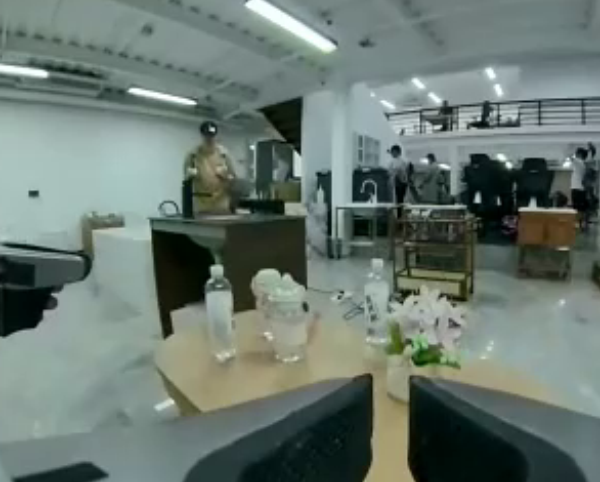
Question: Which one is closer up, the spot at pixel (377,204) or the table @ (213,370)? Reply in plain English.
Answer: Of the spot at pixel (377,204) and the table @ (213,370), the lower depth value goes to the table @ (213,370).

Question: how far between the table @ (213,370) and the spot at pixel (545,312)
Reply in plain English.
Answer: The distance separating the table @ (213,370) and the spot at pixel (545,312) is roughly 227 centimeters.

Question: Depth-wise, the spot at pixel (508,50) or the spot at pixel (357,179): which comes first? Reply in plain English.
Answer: Of the spot at pixel (508,50) and the spot at pixel (357,179), the camera is closer to the spot at pixel (508,50).

